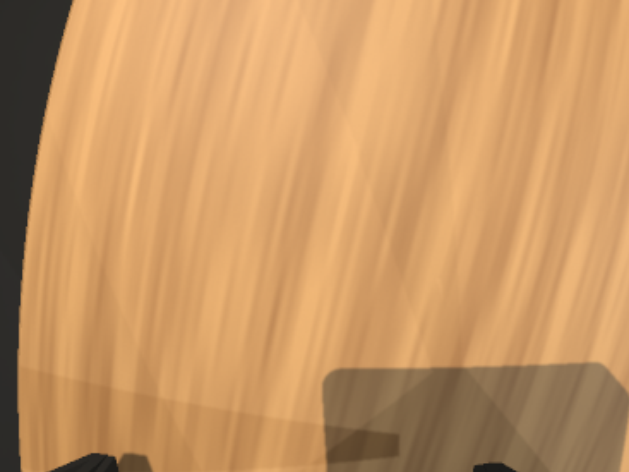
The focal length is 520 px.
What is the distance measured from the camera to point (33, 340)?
12.8 cm

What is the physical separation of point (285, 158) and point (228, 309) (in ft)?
0.12

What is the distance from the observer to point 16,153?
841mm

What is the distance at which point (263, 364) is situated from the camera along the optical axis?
124mm

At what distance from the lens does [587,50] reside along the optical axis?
111 millimetres

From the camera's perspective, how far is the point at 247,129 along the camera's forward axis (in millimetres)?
118

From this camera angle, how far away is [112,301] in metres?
0.12

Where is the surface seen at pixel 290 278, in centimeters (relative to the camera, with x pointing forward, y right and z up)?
(12.1, -0.6, -1.0)

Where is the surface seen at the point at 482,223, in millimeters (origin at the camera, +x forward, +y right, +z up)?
(117, 39, 3)

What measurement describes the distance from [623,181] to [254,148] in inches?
3.54

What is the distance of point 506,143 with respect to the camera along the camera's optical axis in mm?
115

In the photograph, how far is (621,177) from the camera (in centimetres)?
11.4

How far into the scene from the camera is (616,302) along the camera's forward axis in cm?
11.7

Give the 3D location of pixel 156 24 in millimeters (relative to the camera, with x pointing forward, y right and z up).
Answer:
(117, -38, 51)
